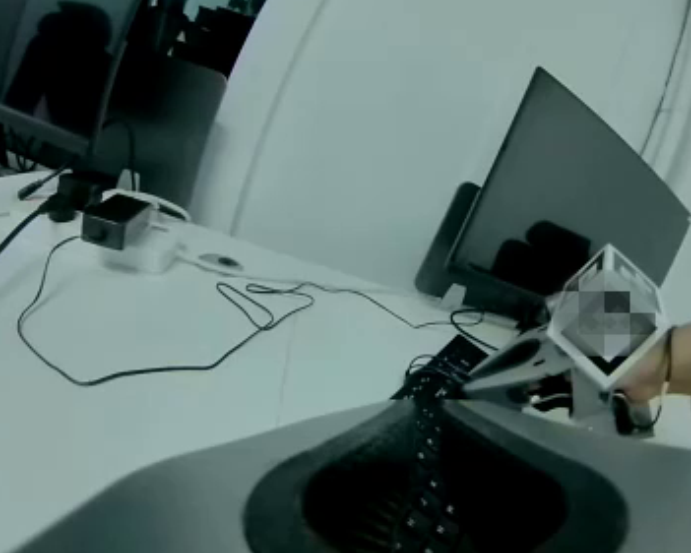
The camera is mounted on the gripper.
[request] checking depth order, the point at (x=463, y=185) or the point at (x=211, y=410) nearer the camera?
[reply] The point at (x=211, y=410)
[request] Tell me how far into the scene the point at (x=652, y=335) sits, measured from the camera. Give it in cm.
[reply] 13.2 centimetres
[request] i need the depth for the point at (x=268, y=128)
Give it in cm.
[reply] 54.2 centimetres
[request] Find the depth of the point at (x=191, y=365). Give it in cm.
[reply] 26.1 centimetres
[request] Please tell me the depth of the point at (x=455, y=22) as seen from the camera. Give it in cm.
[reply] 46.1 centimetres
